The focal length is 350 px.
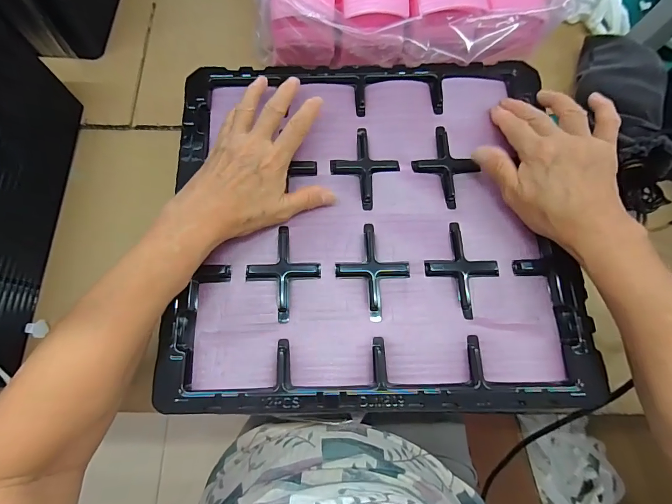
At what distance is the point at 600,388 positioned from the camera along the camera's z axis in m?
0.31

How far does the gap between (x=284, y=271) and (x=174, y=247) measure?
0.320 feet

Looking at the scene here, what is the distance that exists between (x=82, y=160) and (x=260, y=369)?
13.05 inches

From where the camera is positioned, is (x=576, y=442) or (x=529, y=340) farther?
(x=576, y=442)

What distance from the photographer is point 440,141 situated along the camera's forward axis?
368 millimetres

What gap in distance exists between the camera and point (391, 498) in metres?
0.30

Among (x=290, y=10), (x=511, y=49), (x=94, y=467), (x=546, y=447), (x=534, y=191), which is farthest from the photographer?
(x=94, y=467)

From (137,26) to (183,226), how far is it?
0.37 meters

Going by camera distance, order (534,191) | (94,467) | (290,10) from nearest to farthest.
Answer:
1. (534,191)
2. (290,10)
3. (94,467)

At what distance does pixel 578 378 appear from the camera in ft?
1.03

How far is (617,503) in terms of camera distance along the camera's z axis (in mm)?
755

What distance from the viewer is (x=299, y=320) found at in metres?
0.32

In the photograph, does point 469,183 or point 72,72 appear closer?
point 469,183

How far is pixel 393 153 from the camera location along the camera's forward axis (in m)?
0.36

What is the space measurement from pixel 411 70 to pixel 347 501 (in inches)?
15.84

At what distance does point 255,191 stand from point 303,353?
0.15 meters

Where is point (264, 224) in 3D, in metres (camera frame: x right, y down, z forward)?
(-0.065, -0.025, 0.313)

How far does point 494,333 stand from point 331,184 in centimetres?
20.2

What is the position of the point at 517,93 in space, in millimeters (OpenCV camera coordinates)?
(192, -170, 385)

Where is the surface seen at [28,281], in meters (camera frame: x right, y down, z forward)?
(-0.318, 0.030, 0.346)

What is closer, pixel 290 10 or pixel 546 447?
pixel 290 10

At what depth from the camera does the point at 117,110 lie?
42.5 cm

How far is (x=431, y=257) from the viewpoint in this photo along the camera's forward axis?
13.31 inches
